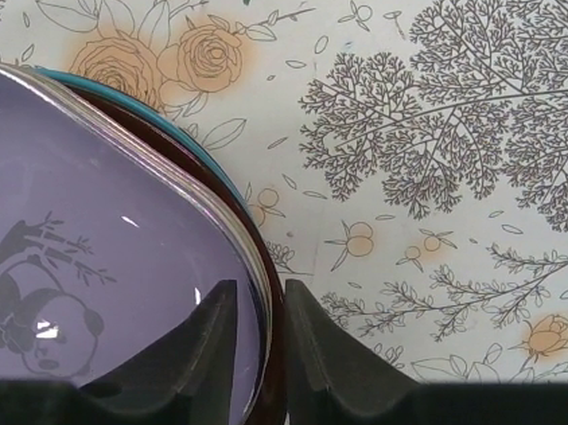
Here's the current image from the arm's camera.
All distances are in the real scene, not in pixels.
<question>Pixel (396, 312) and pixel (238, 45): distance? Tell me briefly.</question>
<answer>They're about 13.1 cm apart.</answer>
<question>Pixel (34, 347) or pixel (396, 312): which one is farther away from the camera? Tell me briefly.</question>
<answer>I think pixel (396, 312).</answer>
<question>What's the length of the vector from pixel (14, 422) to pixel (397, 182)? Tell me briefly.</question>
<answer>I'd say 20.0 cm.</answer>
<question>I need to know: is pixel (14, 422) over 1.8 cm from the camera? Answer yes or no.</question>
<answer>Yes</answer>
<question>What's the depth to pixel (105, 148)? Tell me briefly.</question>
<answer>The camera is 15.6 cm from pixel (105, 148).</answer>
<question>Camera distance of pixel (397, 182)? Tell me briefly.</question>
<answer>Estimated at 22.0 cm.</answer>
